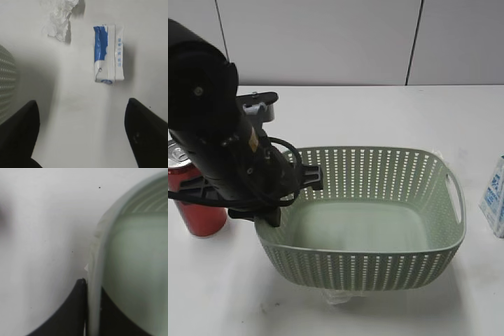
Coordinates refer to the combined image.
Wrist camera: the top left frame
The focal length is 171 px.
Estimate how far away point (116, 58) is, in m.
0.17
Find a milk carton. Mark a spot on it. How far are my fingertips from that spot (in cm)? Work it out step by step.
Where the fingertips would meet: at (82, 113), depth ≈ 12.1 cm
Milk carton: at (109, 54), depth ≈ 17.5 cm
Forward = object depth − fingertip depth = 17.5 − 12.1 = 5.4 cm
Right of the fingertips ≈ 2.6 cm
Down from the fingertips ≈ -4.9 cm
Total distance = √(forward² + right² + down²) = √(5.4² + 2.6² + (-4.9)²) = 7.7 cm
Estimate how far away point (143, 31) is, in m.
0.27
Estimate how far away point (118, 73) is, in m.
0.17
